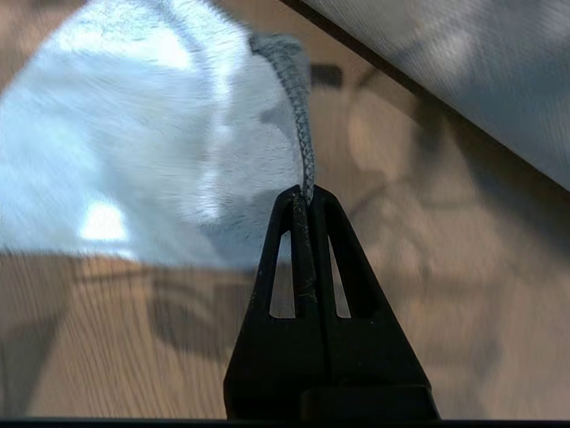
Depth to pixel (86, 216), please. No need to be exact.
Roughly 0.25 m
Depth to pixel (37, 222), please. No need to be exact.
Roughly 0.25 m
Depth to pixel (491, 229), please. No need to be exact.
Roughly 0.29 m
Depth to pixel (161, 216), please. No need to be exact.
Roughly 0.25 m
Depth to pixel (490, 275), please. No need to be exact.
Roughly 0.30 m
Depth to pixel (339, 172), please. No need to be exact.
Roughly 0.27 m
